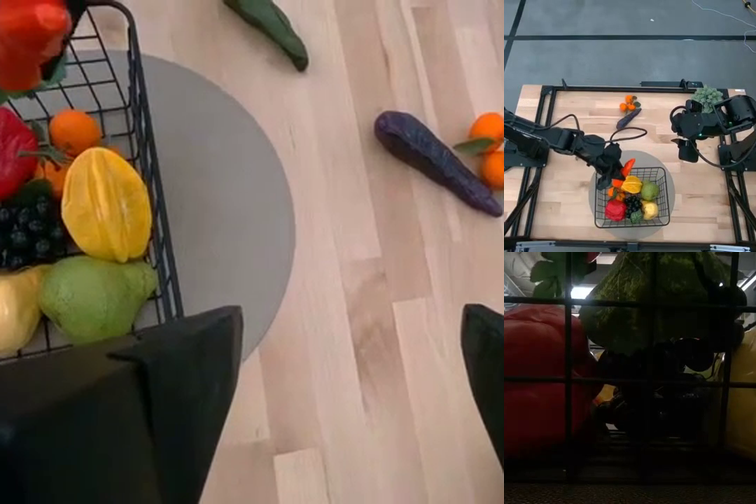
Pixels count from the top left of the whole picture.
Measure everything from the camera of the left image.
Prompt: Can you estimate how wide the purple eggplant at pixel 439,161 actually is?
Response: about 36 millimeters

Prompt: Let me know the length of the purple eggplant at pixel 439,161.
Response: about 169 millimeters

Prompt: Please compute the straight-line distance between the grey round mat at pixel 228,210 and the purple eggplant at pixel 439,161.
Response: about 224 millimeters

